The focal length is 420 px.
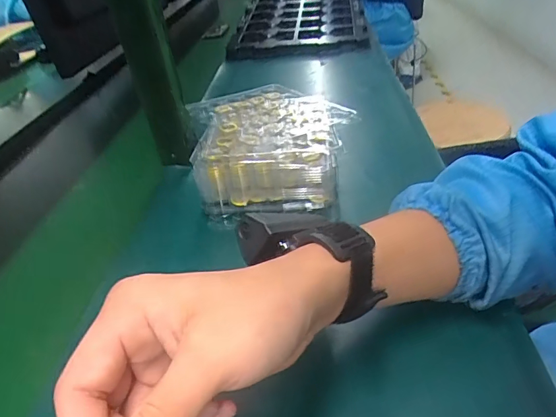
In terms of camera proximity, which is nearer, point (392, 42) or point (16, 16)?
point (16, 16)

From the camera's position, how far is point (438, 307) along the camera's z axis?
1.082 feet

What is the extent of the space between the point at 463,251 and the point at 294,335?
6.16 inches

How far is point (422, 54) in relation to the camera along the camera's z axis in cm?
248.1

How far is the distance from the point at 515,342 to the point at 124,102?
0.88 m

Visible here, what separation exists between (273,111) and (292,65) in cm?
51.5

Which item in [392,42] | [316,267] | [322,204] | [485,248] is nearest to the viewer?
[316,267]

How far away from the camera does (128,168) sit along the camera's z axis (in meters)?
0.52

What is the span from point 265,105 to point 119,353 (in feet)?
1.31

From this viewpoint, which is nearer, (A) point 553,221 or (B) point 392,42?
(A) point 553,221

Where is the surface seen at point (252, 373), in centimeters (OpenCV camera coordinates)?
(-1.2, 7.5, 19.2)

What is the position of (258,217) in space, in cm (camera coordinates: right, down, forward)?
(-2.1, 1.0, 46.6)

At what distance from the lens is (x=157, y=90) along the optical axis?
482mm

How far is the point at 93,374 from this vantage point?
0.19 meters

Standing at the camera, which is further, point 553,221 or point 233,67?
point 233,67

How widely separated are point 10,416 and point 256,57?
81.7cm

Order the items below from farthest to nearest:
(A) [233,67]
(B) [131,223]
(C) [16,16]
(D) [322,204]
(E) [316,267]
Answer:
(C) [16,16] → (A) [233,67] → (B) [131,223] → (D) [322,204] → (E) [316,267]

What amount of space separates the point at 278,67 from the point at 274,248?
0.79m

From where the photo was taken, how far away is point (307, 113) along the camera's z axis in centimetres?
50.4

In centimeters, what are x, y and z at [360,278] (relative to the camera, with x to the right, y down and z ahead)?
(5.0, 4.2, 25.6)

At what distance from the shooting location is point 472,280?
11.99 inches

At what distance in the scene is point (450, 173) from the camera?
1.207 feet

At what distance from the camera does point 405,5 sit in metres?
2.02
